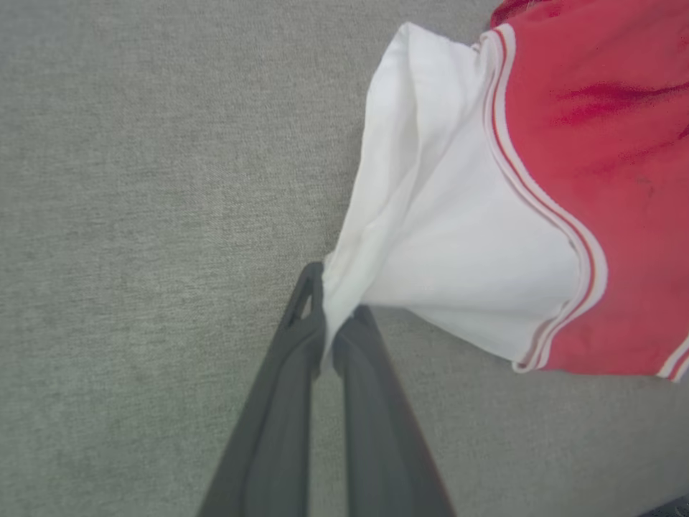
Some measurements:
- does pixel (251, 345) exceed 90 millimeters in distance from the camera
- Yes
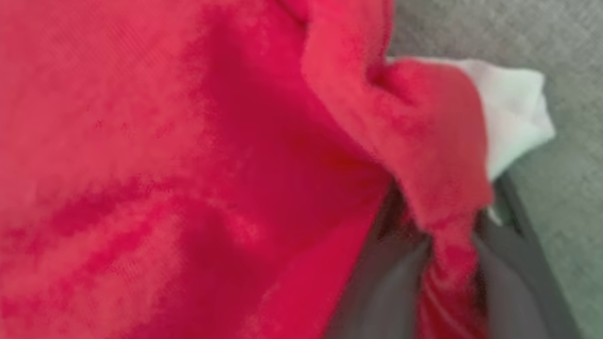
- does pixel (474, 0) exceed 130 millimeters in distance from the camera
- No
